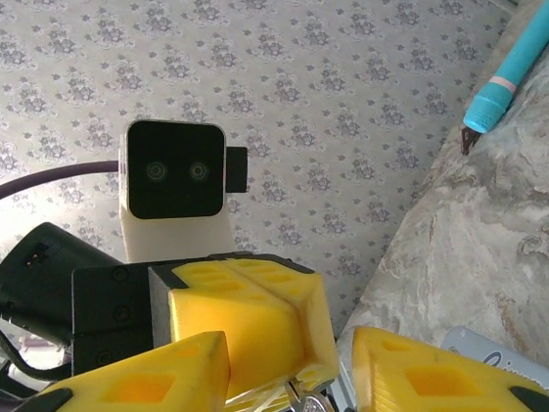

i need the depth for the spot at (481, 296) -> About 39.2 centimeters
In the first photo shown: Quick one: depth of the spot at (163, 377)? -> About 7.2 centimeters
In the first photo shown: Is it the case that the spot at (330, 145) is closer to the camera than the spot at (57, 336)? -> Nope
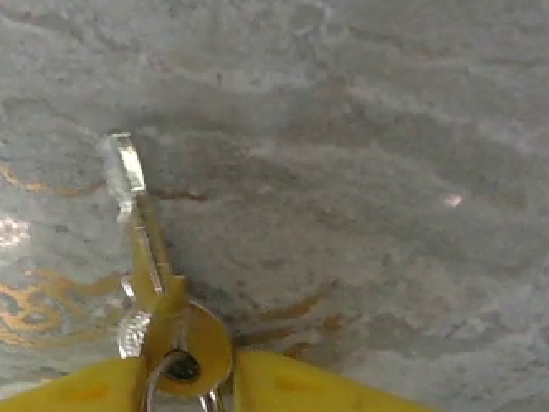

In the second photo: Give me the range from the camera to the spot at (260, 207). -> About 8.8 centimeters
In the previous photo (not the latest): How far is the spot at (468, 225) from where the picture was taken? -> About 47.4 centimeters
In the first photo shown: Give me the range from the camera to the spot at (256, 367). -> About 9.3 centimeters
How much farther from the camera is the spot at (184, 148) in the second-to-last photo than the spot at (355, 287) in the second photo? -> 6.9 centimeters
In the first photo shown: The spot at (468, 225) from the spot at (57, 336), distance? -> About 45.1 centimeters
